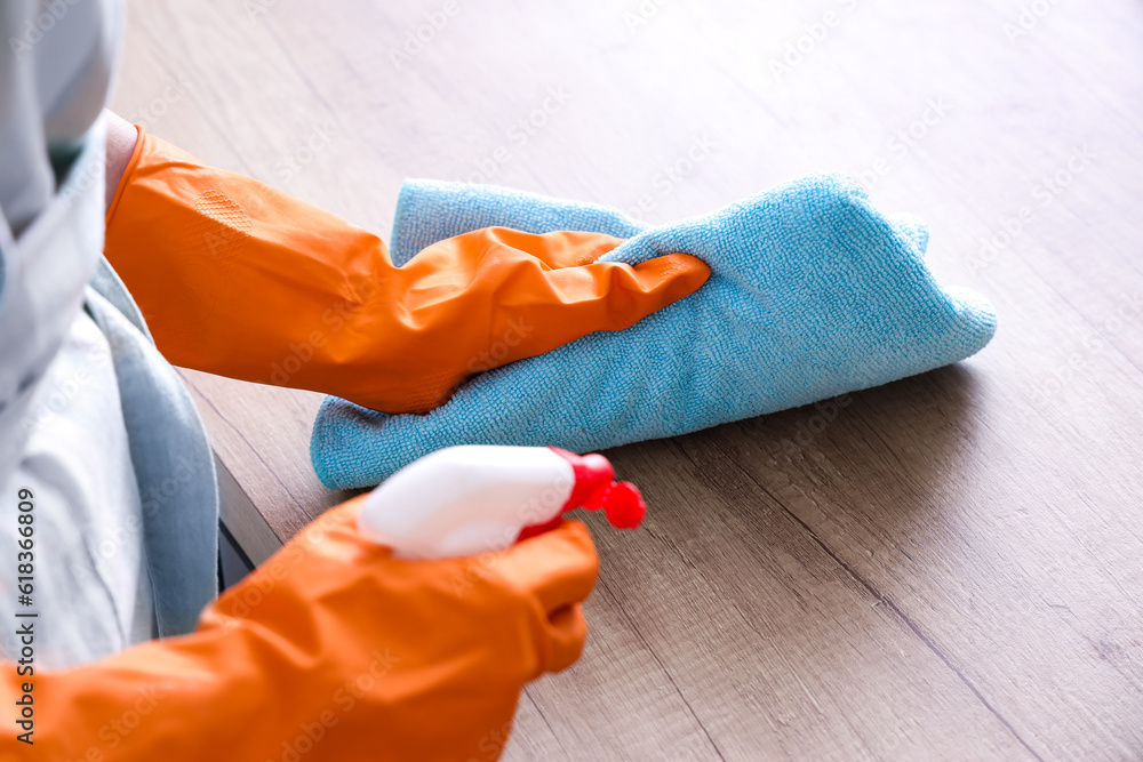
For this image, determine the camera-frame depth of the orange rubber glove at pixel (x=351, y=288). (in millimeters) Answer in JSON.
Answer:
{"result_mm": 640}
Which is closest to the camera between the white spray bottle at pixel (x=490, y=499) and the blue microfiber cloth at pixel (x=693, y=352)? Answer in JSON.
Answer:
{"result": "white spray bottle"}
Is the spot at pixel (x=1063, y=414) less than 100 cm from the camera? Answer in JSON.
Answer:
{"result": true}
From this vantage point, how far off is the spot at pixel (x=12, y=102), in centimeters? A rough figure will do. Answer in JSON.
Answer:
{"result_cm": 41}
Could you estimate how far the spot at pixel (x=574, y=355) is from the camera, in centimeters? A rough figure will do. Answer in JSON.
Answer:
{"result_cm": 66}
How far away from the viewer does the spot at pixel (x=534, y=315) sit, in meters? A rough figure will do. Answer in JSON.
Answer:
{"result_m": 0.64}
